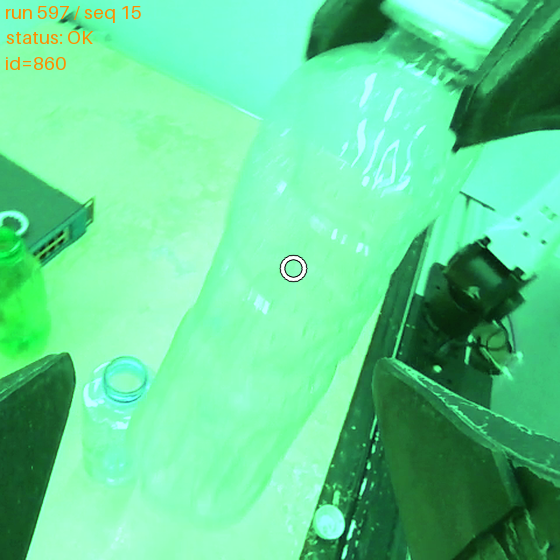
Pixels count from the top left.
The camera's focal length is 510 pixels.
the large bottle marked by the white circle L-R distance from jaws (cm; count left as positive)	-2
